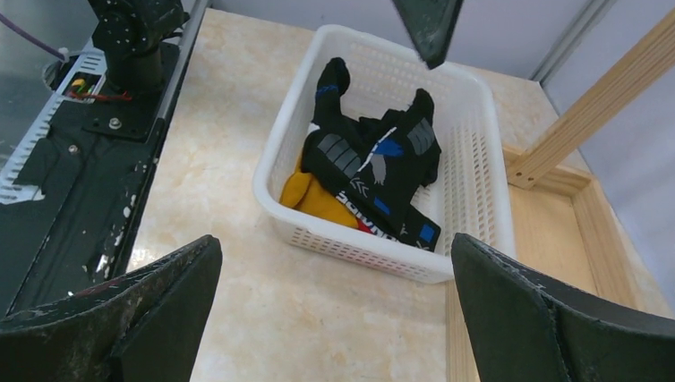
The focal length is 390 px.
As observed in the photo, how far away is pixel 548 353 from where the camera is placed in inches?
3.13

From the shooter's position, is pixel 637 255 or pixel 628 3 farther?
pixel 628 3

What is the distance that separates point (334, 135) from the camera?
0.451 metres

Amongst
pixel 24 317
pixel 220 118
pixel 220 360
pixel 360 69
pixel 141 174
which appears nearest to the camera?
pixel 24 317

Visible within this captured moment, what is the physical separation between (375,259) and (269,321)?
4.84 inches

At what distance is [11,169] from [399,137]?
0.429 meters

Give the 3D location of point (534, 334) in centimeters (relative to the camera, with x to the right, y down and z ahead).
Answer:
(4.4, 3.2, 8.5)

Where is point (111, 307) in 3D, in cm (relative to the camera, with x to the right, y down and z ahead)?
(-4.7, 2.4, 8.1)

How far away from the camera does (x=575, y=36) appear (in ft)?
2.574

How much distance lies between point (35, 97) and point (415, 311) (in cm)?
51.0

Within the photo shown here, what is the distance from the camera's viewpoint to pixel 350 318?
0.403 meters

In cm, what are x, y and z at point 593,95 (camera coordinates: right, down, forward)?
(31.4, -11.7, 46.2)

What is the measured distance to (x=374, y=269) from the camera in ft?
1.457

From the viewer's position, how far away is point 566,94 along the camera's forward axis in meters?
0.802

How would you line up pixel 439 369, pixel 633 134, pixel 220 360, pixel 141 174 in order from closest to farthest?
pixel 220 360 < pixel 439 369 < pixel 141 174 < pixel 633 134

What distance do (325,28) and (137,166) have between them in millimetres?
303

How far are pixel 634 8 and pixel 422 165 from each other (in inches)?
21.45

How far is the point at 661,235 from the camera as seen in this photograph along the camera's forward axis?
23.00 inches

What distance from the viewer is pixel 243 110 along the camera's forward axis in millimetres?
550

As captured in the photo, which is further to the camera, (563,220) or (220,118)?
(563,220)

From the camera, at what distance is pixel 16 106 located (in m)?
0.448

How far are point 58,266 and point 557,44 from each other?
948 millimetres

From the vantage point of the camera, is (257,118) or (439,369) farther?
(257,118)
